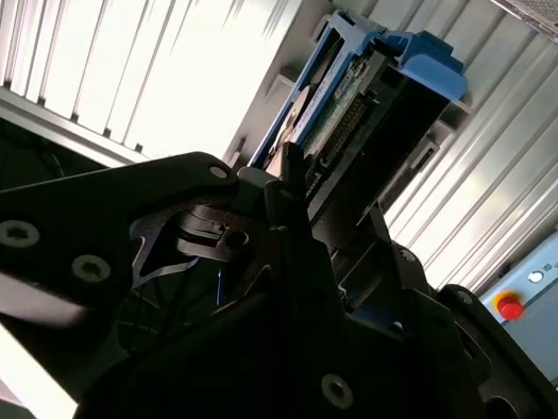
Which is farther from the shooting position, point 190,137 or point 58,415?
point 190,137

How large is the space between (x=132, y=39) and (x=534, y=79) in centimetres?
43.2

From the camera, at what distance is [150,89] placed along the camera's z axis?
18.73 inches

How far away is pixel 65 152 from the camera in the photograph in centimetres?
143.3

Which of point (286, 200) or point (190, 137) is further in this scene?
point (190, 137)

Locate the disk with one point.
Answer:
(374,102)

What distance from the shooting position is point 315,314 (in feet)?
0.265

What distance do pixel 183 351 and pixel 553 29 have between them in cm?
44.0

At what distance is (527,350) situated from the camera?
580 millimetres

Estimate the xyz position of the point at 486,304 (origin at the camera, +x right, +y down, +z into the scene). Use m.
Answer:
(0.272, 0.125, 0.541)

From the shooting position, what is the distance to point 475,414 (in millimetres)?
75

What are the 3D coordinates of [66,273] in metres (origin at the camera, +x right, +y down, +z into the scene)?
(-0.035, 0.010, 0.068)

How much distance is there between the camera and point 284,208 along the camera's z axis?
0.111 m

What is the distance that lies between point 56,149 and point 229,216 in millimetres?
1526

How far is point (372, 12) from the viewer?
423mm

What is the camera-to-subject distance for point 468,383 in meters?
0.081

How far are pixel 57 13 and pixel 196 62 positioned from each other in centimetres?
14.9

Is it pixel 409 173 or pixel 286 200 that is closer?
pixel 286 200
